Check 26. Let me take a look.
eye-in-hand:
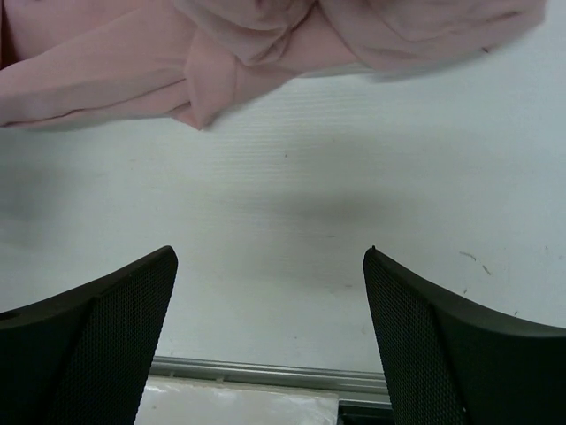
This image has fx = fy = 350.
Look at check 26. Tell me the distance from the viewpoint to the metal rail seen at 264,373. 14.6 inches
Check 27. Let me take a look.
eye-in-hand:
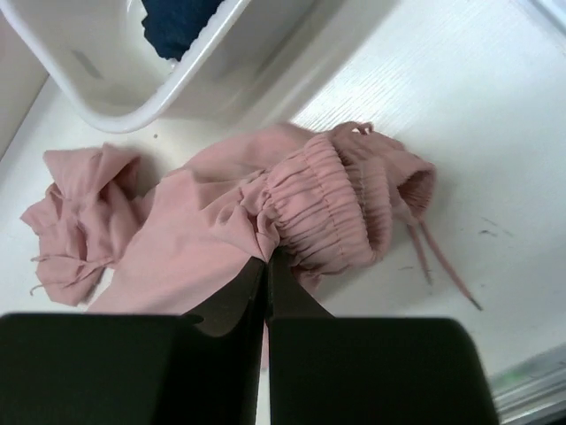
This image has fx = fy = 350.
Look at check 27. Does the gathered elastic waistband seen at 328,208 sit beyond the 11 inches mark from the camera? no
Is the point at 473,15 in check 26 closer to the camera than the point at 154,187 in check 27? yes
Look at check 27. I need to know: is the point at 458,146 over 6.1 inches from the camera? yes
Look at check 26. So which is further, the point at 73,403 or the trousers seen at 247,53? the trousers seen at 247,53
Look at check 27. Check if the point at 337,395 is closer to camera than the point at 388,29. yes
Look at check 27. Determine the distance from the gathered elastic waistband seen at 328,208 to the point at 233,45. 9.5 inches
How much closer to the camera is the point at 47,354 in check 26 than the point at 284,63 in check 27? 12.7 inches
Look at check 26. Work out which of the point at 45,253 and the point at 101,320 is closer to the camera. the point at 101,320
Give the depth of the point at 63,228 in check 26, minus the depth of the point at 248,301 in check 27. 9.1 inches
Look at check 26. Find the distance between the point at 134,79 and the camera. 10.0 inches
